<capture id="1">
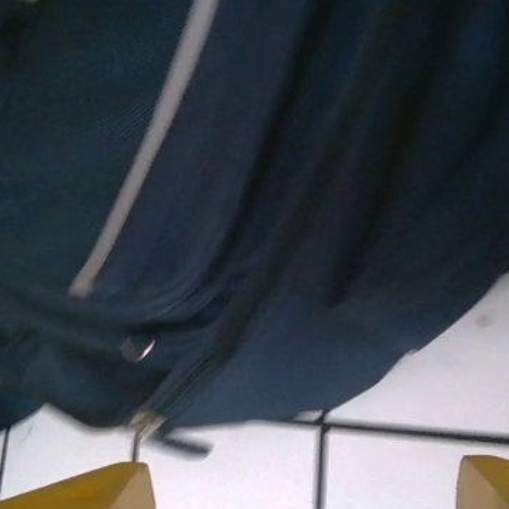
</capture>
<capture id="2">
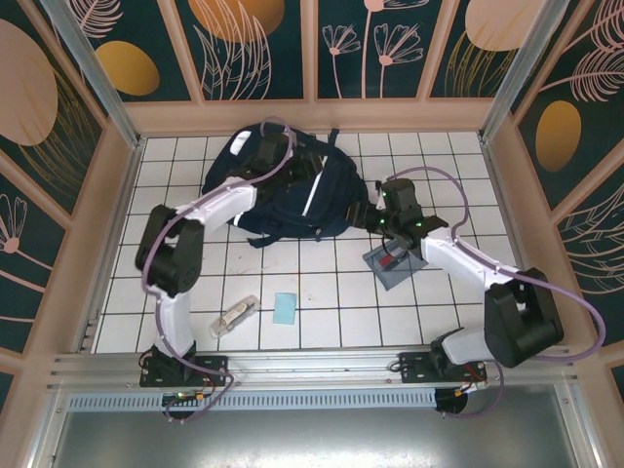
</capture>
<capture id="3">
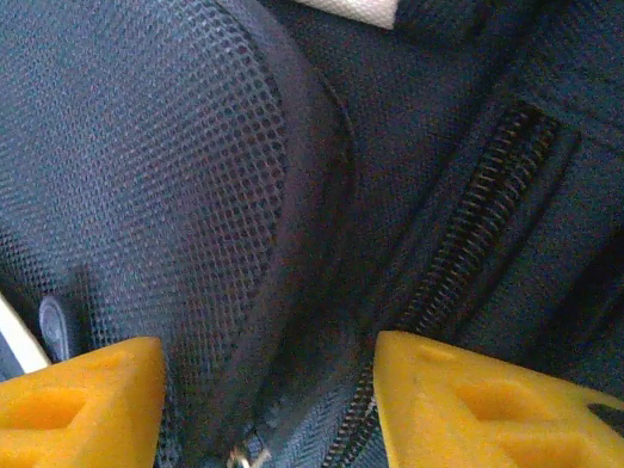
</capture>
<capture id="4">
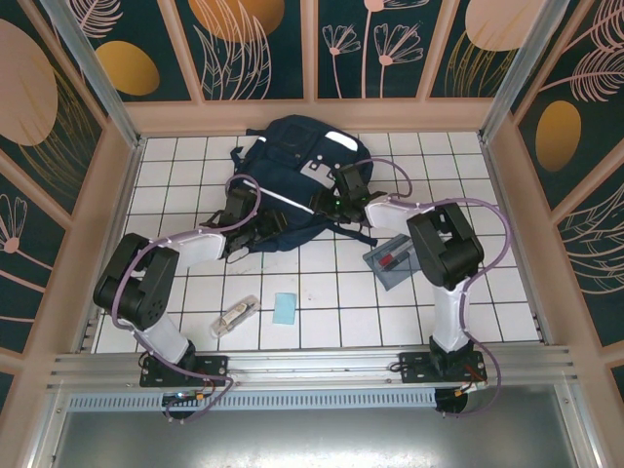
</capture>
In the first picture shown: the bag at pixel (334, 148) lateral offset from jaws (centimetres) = 1.1 right
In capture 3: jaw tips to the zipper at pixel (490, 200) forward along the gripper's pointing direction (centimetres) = 0.5
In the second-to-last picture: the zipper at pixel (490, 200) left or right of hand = right
